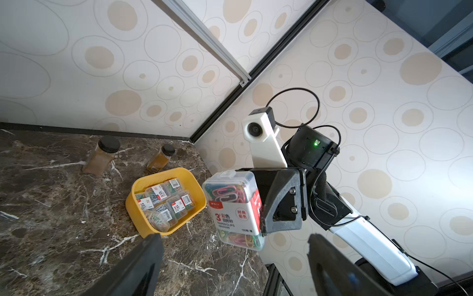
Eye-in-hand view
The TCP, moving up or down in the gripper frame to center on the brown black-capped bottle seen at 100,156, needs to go 10.9cm down.
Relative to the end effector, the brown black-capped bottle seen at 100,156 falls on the left.
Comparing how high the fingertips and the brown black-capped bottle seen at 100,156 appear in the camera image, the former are lower.
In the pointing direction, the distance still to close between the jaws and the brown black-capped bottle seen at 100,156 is 28.6cm.
